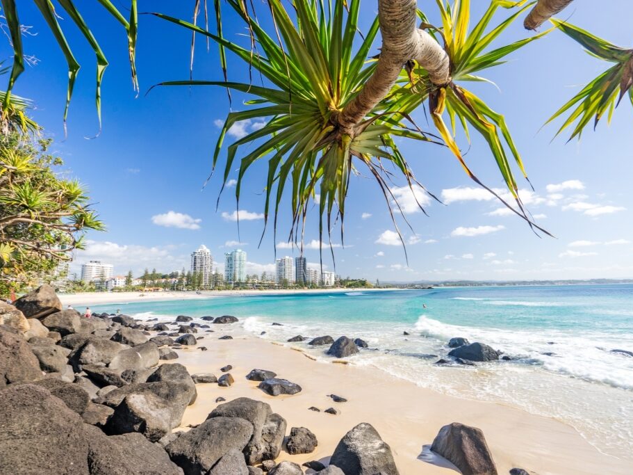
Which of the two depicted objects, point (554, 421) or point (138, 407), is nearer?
point (138, 407)

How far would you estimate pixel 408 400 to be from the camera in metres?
5.53

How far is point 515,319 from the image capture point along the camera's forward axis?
59.2 ft

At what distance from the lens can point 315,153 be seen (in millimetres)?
1540

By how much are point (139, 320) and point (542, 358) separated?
21466mm

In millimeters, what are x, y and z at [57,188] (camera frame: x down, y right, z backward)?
(-1092, -5698, -6933)

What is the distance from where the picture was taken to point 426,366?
795 centimetres

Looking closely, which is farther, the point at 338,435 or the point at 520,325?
the point at 520,325

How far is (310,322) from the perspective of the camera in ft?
62.6

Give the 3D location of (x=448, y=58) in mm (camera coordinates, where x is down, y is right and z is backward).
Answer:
(-682, 505, -1129)

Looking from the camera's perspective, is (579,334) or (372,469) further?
(579,334)

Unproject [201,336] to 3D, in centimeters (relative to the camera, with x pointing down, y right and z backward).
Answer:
(431, -493, -1335)

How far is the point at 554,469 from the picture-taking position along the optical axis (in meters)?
3.41

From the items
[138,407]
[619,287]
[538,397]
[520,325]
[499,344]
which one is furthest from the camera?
[619,287]

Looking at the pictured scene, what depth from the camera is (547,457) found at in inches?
144

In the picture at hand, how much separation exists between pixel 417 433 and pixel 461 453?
0.98 m

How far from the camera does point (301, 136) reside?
1.42 metres

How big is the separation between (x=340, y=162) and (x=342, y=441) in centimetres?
321

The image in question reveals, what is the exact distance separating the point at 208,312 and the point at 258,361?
2040cm

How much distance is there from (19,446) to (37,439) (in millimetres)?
91

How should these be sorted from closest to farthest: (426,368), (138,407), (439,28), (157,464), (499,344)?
(439,28) → (157,464) → (138,407) → (426,368) → (499,344)

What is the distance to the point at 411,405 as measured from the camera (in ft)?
17.3

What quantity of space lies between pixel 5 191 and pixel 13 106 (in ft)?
5.06
